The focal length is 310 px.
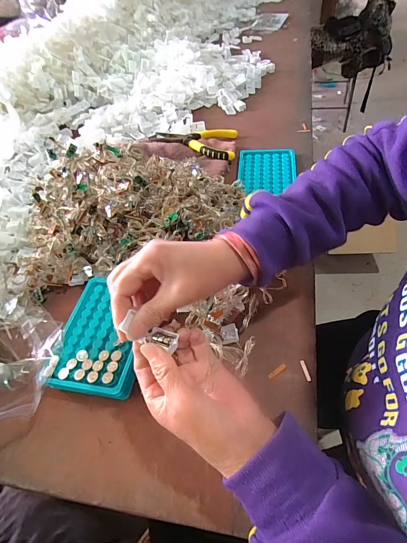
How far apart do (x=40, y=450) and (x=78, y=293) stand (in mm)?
182

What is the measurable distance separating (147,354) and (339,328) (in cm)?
42.4

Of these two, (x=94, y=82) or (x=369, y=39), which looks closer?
(x=94, y=82)

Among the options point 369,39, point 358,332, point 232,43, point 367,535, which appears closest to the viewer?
point 367,535

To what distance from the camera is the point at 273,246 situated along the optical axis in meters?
0.278

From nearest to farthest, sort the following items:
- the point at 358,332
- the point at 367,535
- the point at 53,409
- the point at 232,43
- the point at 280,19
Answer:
1. the point at 367,535
2. the point at 53,409
3. the point at 358,332
4. the point at 232,43
5. the point at 280,19

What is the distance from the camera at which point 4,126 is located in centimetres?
62.5

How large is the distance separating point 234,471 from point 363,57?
76.72 inches

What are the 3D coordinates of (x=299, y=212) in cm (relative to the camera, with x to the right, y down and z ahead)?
(8.9, -5.5, 27.7)

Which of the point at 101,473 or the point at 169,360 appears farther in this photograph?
the point at 101,473

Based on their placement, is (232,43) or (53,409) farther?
(232,43)

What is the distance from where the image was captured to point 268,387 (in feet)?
1.034

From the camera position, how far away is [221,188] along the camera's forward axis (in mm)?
477

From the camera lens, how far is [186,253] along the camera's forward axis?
0.259 meters

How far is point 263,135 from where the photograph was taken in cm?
58.6

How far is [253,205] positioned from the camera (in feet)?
0.994

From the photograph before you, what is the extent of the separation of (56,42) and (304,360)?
0.905 meters

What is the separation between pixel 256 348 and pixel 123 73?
76.3 cm

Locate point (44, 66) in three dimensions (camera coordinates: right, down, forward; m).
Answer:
(-0.367, -0.479, 0.737)

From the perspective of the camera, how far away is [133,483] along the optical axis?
0.947 feet

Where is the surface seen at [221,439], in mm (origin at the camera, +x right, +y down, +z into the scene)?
(15, 125, 233)

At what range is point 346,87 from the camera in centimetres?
202.0

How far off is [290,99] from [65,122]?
1.660 ft
